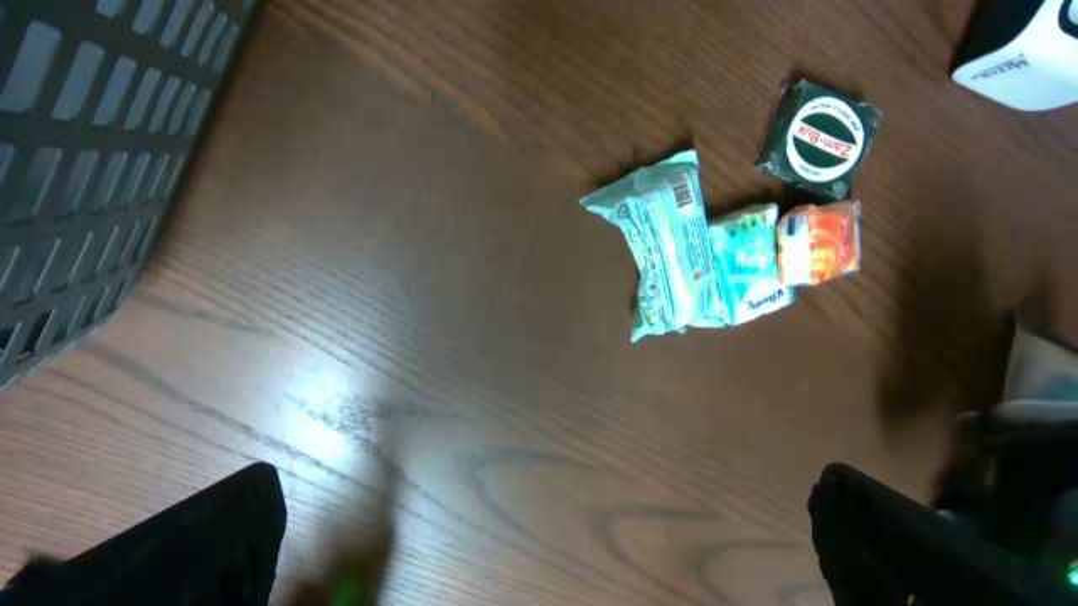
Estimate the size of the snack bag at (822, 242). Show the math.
True span ≈ 5.6 cm
Edge pixels: (778, 246), (859, 240)
Span in pixels = sqrt((859 - 778)^2 + (246 - 240)^2) = 81 px
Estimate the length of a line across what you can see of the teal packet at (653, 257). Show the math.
True span ≈ 10.8 cm
Edge pixels: (637, 171), (668, 333)
Span in pixels = sqrt((668 - 637)^2 + (333 - 171)^2) = 165 px
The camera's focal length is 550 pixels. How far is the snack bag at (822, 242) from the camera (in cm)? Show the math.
Distance = focal length * true span / span in pixels = 550 * 5.6 / 81 = 38.0 cm
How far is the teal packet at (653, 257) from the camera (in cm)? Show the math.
Distance = focal length * true span / span in pixels = 550 * 10.8 / 165 = 36.0 cm
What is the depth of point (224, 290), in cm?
34.2
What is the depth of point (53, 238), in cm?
21.1
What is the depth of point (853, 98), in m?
0.39
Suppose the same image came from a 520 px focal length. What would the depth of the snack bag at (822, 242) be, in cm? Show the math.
Distance = focal length * true span / span in pixels = 520 * 5.6 / 81 = 36.0 cm
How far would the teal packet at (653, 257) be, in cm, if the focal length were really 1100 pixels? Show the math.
Distance = focal length * true span / span in pixels = 1100 * 10.8 / 165 = 72.0 cm
